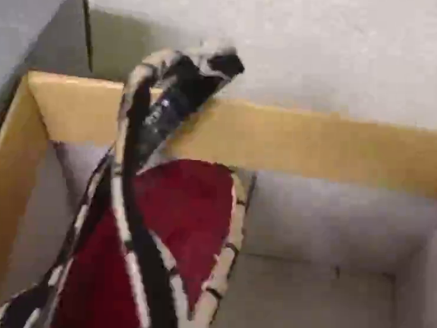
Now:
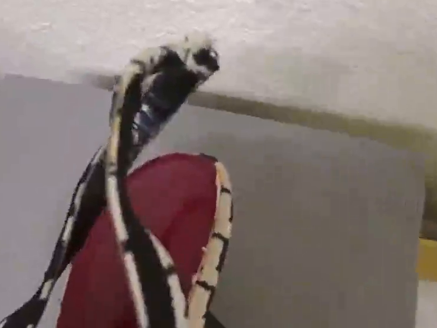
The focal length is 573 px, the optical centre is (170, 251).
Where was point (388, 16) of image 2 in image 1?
out of view
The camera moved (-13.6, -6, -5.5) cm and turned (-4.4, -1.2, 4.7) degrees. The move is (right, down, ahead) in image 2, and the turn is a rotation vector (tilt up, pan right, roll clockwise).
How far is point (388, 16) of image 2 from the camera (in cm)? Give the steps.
Match in image 1: out of view, so can't triangulate
Estimated depth ≈ 24.6 cm
